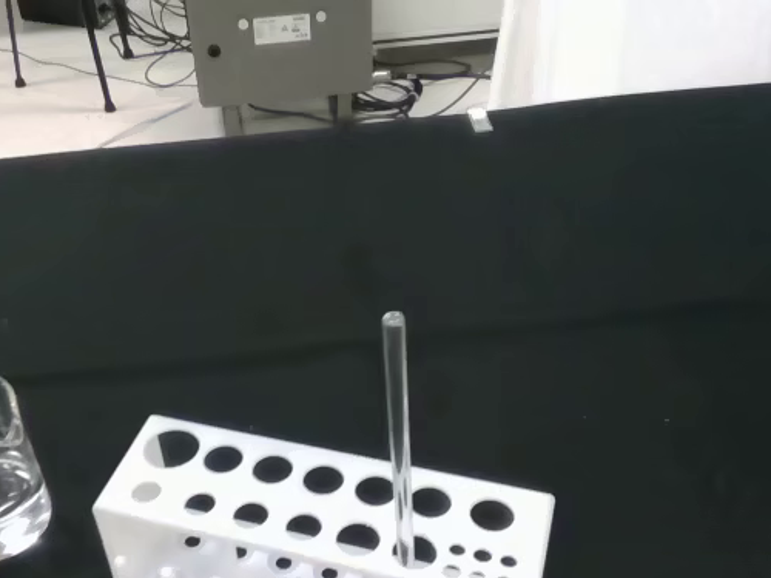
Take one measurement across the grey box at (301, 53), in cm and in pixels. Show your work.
Actual size ~ 45.8 cm
Endpoints: (193, 53), (372, 53)
Size in the image = 372 - 193 = 179 px
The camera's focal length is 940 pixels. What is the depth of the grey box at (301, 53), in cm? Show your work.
Depth = focal length * actual size / size in the image = 940 * 45.8 / 179 = 240.5 cm
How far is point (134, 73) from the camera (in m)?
2.812
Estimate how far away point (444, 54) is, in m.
2.839
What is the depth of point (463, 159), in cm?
90.5
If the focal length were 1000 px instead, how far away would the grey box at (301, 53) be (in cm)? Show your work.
Depth = focal length * actual size / size in the image = 1000 * 45.8 / 179 = 255.9 cm
